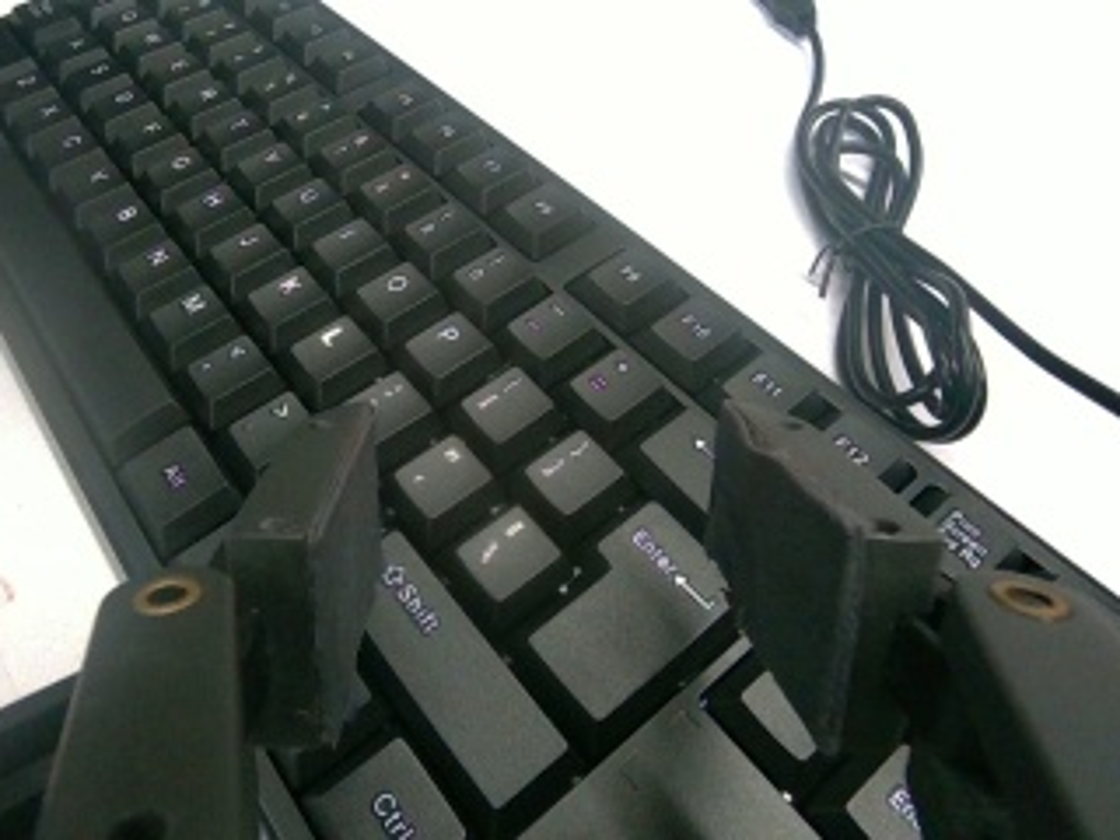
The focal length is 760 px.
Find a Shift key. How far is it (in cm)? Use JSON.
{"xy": [488, 740], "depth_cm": 11.2}
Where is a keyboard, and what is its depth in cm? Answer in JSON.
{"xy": [264, 239], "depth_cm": 17.4}
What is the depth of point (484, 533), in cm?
13.0
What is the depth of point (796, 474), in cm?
7.7
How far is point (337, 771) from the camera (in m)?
0.111
